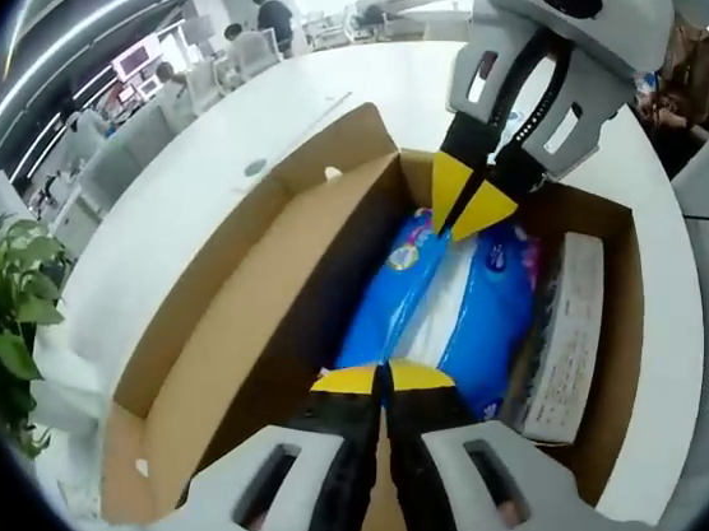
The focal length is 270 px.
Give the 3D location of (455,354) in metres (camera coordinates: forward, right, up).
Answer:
(0.114, 0.046, -0.042)

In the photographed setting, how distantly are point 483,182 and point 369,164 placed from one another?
3.48 inches

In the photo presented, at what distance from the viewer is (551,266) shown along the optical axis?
0.14 metres

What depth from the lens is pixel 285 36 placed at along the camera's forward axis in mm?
2259

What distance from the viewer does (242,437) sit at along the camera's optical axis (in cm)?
10.3

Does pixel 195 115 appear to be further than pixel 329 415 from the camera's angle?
Yes

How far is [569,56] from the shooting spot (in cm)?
5.7

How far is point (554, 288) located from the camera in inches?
4.75

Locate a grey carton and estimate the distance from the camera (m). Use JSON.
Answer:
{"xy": [565, 338], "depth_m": 0.096}

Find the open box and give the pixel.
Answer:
(255,293)

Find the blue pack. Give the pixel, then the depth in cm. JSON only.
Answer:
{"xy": [446, 299], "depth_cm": 13.2}

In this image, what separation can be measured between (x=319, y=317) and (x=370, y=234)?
5.4 cm

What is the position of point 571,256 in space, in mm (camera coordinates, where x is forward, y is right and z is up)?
(114, 119, 2)

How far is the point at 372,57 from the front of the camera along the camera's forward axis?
56.6 centimetres

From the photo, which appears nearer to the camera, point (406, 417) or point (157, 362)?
point (406, 417)

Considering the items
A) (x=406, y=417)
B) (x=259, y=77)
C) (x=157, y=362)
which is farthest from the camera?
(x=259, y=77)

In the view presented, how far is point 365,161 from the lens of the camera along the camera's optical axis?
182mm

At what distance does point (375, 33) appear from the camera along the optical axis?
3.10 meters

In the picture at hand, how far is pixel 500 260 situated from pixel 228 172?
409 mm

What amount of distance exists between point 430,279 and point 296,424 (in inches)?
3.91
